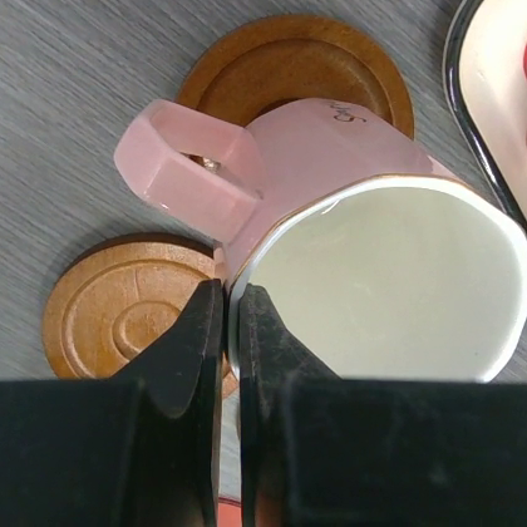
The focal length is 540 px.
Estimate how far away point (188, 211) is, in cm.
14.7
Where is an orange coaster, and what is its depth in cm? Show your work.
Position in the image: (291, 57)
Endpoints: (196, 64), (403, 79)
Apparent size = sqrt((403 - 196)^2 + (79 - 64)^2) = 208 px
True size ≈ 8.8 cm
Distance = focal length * true size / apparent size = 540 * 8.8 / 208 = 22.8 cm
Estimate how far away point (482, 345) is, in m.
0.153
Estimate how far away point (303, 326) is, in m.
0.170
